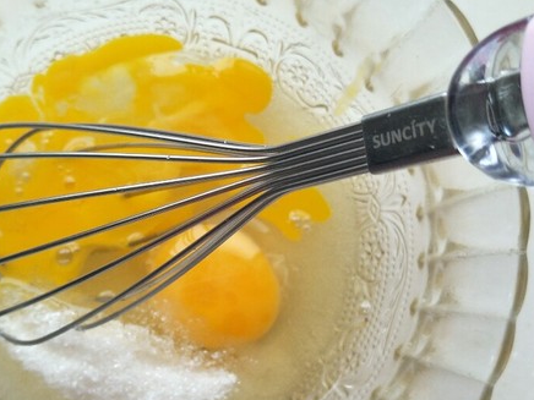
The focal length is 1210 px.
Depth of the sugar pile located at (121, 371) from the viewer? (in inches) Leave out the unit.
14.4
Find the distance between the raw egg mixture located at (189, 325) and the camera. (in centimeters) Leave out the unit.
37.0
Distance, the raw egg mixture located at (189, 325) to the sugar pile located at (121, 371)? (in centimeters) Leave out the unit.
2.5
